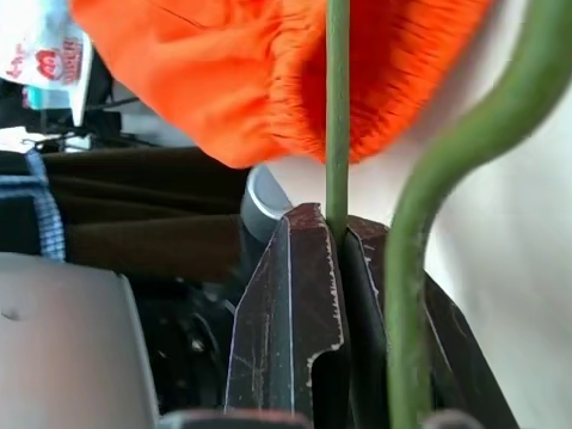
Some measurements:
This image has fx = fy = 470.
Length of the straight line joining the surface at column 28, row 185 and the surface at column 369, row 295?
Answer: about 68.3 centimeters
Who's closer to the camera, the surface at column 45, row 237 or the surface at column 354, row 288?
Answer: the surface at column 354, row 288
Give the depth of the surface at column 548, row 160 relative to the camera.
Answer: about 10.2 centimeters
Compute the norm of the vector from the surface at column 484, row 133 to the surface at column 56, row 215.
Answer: about 65.6 centimeters
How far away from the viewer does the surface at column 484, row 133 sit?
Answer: about 5.5 centimeters
